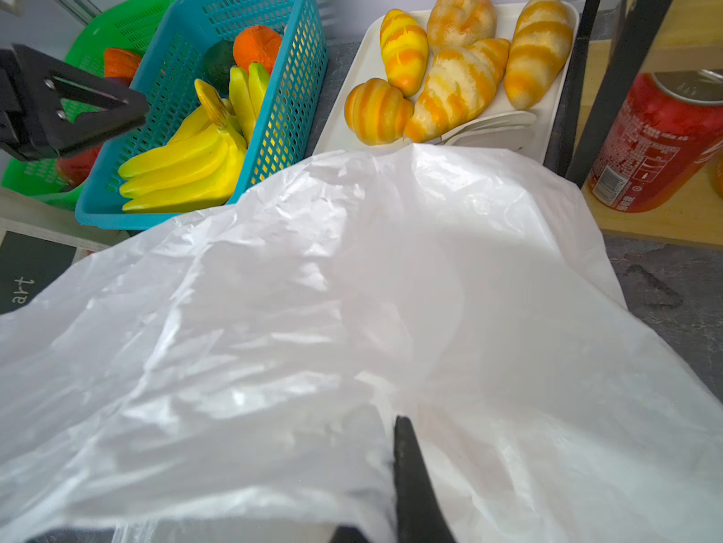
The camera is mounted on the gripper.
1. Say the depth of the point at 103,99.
285 mm
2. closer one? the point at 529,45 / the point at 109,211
The point at 529,45
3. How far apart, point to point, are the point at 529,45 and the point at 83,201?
529 mm
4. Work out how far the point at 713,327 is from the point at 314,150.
421 mm
